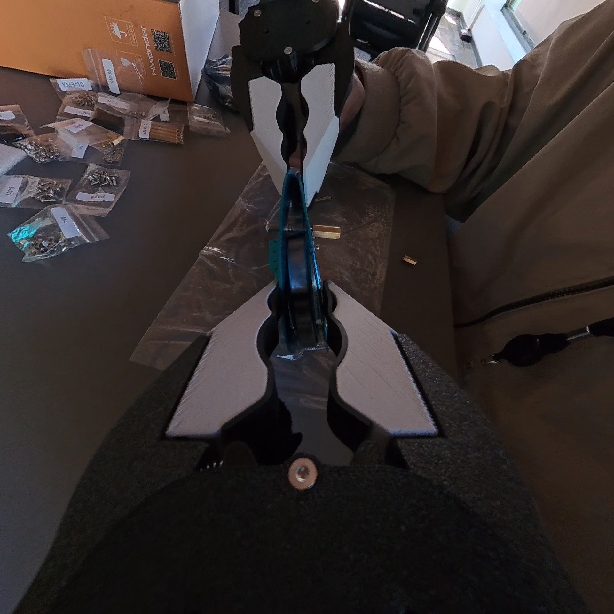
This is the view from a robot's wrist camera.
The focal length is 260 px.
which is deeper the loose brass standoff near (410, 260) or the blue two-disc assembly near (299, 252)
The loose brass standoff
Estimate the distance between the camera and the orange box near (83, 40). [cm]
Approx. 27.4 cm
Quick check: how far is the orange box near (83, 40) from point (523, 404)? [cm]
Approx. 56.6 cm
How far from the camera would you say point (462, 145) is? [cm]
Approx. 32.9 cm
So how far is the blue two-disc assembly near (299, 252) from the loose brass standoff near (410, 260)? [cm]
Approx. 19.2 cm
Need depth of point (233, 596) from the camera. [cm]
Approx. 3.8 cm
